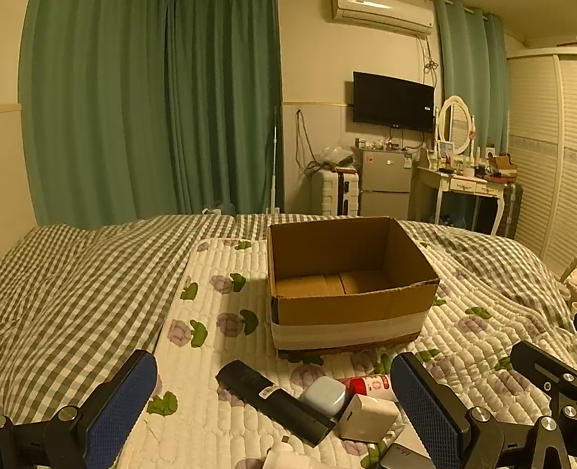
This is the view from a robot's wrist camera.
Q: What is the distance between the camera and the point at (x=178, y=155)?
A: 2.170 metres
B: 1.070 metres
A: A
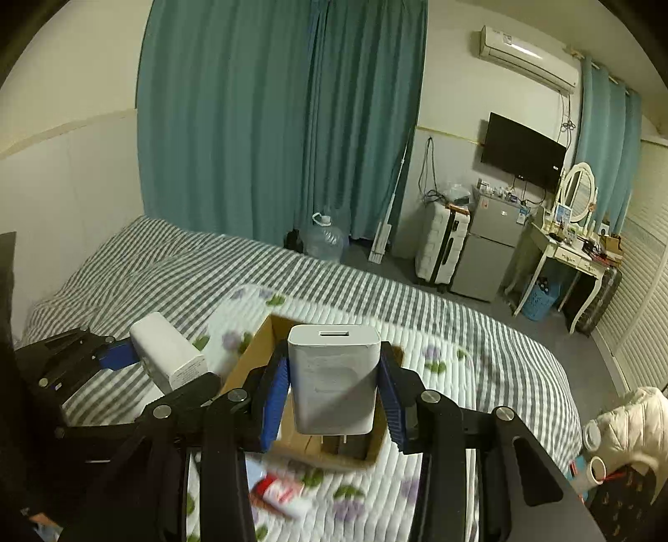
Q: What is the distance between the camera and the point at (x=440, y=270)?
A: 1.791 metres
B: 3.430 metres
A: A
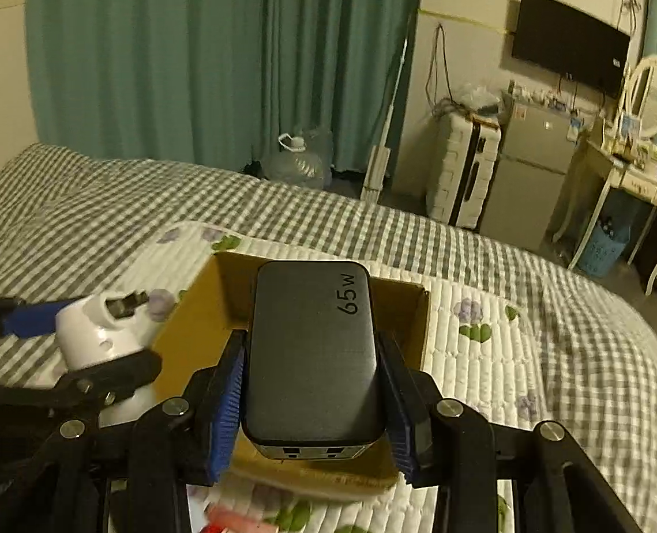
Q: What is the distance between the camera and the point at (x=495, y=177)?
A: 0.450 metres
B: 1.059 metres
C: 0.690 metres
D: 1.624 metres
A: D
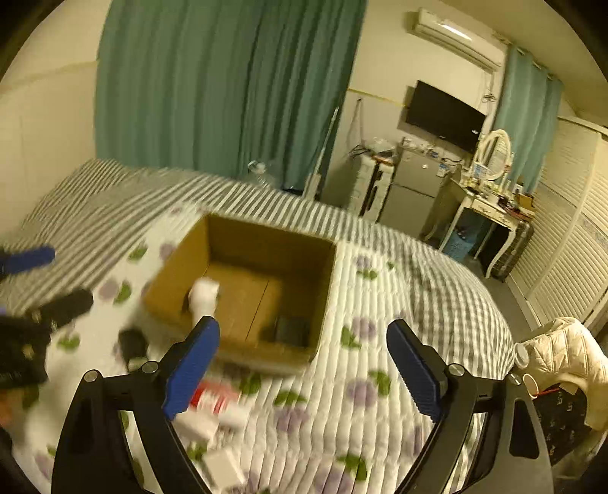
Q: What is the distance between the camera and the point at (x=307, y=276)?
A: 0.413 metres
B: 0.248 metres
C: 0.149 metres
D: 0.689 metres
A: A
